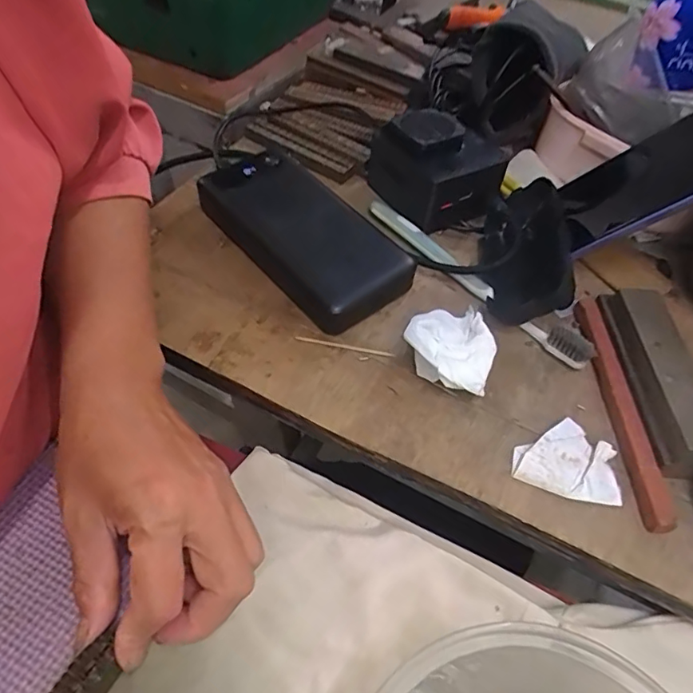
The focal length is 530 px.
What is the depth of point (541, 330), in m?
0.347
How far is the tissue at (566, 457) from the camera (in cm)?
27.8
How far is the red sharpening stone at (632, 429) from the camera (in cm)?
30.1
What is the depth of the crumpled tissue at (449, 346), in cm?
30.8
